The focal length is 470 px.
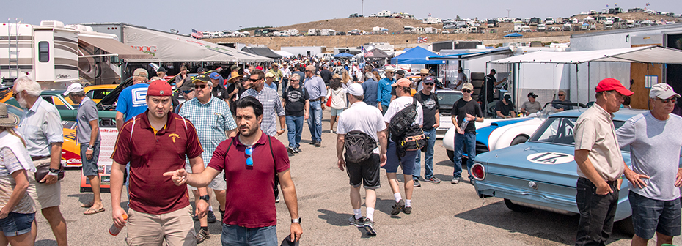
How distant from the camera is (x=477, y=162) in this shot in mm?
5652

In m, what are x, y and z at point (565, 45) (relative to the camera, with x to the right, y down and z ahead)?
(10.19, -3.51, 21.44)

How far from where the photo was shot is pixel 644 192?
3.88 meters

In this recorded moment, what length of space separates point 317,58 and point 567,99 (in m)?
40.7

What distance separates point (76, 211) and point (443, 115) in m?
8.21

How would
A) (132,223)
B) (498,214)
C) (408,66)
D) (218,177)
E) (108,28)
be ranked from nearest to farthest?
(132,223)
(218,177)
(498,214)
(108,28)
(408,66)

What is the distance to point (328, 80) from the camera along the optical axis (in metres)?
20.2

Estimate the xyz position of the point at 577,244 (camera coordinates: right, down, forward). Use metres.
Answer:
(1.96, 1.01, 3.93)

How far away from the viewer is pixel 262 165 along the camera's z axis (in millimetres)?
3193

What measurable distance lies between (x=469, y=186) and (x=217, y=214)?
3.88m

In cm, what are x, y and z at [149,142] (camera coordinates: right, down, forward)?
(-135, 14, 332)

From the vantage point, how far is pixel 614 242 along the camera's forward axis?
15.9ft

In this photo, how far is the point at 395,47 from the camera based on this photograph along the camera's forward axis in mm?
75375

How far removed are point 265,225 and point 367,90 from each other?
8799 millimetres

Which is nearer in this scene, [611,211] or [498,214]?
[611,211]

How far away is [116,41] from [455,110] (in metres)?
14.2

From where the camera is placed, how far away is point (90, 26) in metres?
17.4

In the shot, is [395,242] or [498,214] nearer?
[395,242]

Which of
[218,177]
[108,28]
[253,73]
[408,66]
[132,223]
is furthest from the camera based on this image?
[408,66]

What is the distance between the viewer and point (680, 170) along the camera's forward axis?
403 centimetres

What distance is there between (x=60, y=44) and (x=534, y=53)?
12.8 m

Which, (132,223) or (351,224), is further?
(351,224)

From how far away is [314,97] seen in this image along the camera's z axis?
34.9 ft
